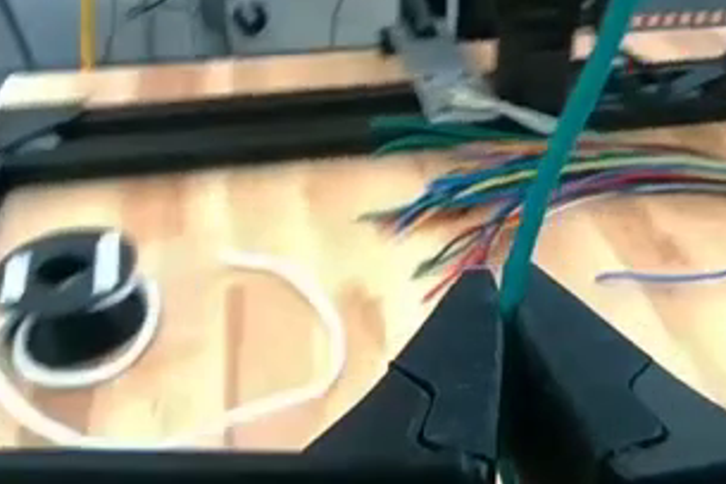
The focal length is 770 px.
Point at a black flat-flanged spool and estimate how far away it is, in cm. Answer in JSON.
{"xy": [67, 282], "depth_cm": 38.0}
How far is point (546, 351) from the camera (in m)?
0.077
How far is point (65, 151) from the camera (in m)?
0.497
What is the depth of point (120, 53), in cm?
233.8
